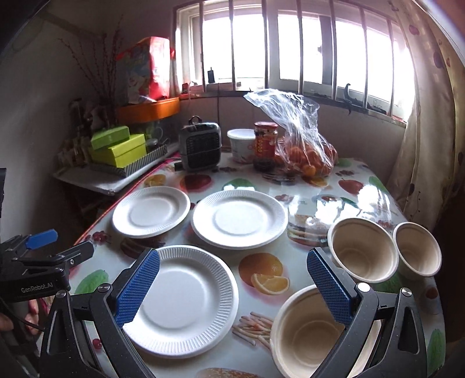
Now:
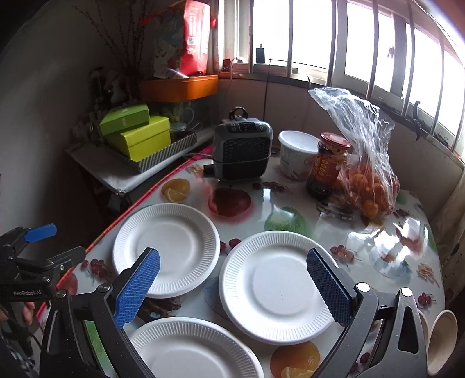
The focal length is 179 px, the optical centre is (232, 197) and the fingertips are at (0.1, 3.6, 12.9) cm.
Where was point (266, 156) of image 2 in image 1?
[218, 146]
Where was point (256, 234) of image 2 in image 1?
[215, 193]
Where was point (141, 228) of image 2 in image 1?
[132, 203]
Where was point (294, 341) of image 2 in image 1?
[253, 245]
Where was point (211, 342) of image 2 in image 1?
[191, 259]
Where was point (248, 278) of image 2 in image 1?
[213, 216]
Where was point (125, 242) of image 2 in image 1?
[120, 215]
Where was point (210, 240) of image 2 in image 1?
[183, 202]
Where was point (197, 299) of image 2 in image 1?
[177, 236]
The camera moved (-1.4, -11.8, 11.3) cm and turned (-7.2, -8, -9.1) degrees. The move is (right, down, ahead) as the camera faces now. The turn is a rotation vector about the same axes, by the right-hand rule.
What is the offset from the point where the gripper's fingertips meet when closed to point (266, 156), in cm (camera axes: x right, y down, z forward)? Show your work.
Match in image 1: (218, 146)
Lens distortion: small
With the camera's turn undone = (218, 146) rotated by (7.2, 8, 9.1) degrees = (253, 121)
Shift in y = 121 − 156 = -35 px
Pixels from centre = 121 − 197 = -76 px
Depth = (focal length × move down − pixels from centre × move ahead) ÷ shift = (179 × (-11.8) − (-76) × 11.3) ÷ (-35) = (-2112.2 − (-858.8)) ÷ (-35) = -1253.4 ÷ (-35) = 35.8 cm
Right of the camera ≈ 7.0 cm
Down from the camera ≈ -8.4 cm
Offset = (right, down, depth) − fingertips = (7.0, -8.4, 35.8) − (0.1, 3.6, 12.9) = (6.9, -12.0, 22.9) cm
Between the fingers? no
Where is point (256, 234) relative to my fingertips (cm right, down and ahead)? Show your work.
Match in image 1: (215, 193)
Lens distortion: small
With the camera's turn undone = (215, 193) rotated by (7.2, 8, 9.1) degrees = (243, 170)
Shift in y = 170 − 234 = -64 px
Pixels from centre = 170 − 197 = -27 px
Depth = (focal length × move down − pixels from centre × move ahead) ÷ shift = (179 × (-11.8) − (-27) × 11.3) ÷ (-64) = (-2112.2 − (-305.1)) ÷ (-64) = -1807.1 ÷ (-64) = 28.2 cm
Right of the camera ≈ 4.0 cm
Down from the camera ≈ 6.0 cm
Offset = (right, down, depth) − fingertips = (4.0, 6.0, 28.2) − (0.1, 3.6, 12.9) = (3.9, 2.4, 15.3) cm
Between the fingers? no
